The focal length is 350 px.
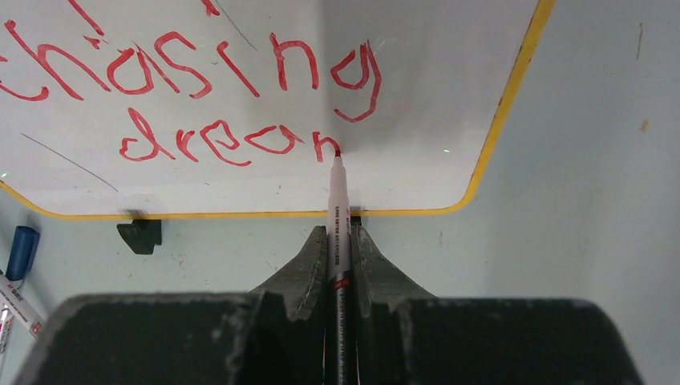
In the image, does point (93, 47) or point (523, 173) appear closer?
point (93, 47)

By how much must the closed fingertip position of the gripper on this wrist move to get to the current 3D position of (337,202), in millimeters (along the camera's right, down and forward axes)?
(-2, -13, 4)

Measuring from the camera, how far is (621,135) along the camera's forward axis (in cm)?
24.2

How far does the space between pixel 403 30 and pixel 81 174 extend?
0.205 m

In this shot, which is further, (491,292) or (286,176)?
(491,292)

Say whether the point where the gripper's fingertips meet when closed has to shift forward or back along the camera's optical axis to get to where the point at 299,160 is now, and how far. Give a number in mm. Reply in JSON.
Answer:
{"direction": "forward", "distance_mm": 50}

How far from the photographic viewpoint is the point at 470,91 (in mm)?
159

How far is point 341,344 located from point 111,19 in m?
0.147

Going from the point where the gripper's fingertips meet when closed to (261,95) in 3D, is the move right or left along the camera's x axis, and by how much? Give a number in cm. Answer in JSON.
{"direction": "left", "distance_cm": 3.8}

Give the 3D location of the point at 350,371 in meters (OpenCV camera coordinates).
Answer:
(0.002, 0.046, 0.089)

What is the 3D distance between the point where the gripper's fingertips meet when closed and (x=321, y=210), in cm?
9.1

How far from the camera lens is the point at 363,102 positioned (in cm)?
16.6

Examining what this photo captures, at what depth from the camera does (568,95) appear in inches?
9.55

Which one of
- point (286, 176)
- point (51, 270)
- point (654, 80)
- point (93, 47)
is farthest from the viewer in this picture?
point (51, 270)

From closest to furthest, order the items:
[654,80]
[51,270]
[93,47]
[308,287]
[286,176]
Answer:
[308,287], [93,47], [286,176], [654,80], [51,270]

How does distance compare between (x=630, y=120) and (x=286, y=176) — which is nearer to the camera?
(x=286, y=176)

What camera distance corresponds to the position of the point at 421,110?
0.169 metres

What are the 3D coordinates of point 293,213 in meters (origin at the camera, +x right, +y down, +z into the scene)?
(-0.035, 0.014, 0.244)

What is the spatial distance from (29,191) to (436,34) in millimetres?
263

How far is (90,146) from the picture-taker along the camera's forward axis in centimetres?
19.0

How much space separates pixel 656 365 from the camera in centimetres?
24.6

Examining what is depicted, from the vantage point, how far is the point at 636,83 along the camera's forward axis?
0.239 metres

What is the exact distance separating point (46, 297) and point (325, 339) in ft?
0.957

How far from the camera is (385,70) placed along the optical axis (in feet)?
0.498

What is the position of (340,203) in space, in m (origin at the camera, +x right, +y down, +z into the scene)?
(-0.001, 0.004, 0.154)

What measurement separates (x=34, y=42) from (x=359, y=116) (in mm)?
141

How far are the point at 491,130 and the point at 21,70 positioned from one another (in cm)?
22.2
